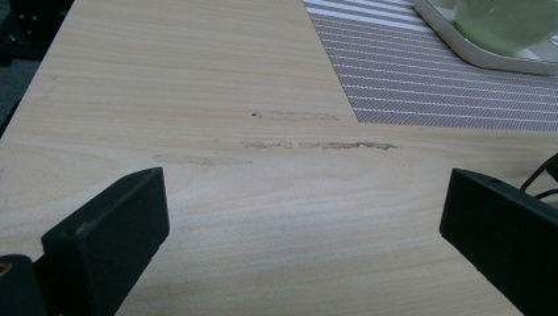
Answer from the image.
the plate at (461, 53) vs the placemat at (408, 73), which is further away The plate
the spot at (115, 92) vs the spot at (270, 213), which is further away The spot at (115, 92)
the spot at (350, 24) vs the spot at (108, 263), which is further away The spot at (350, 24)
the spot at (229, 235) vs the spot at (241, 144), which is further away The spot at (241, 144)
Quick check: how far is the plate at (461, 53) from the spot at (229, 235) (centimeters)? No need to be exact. 30 cm
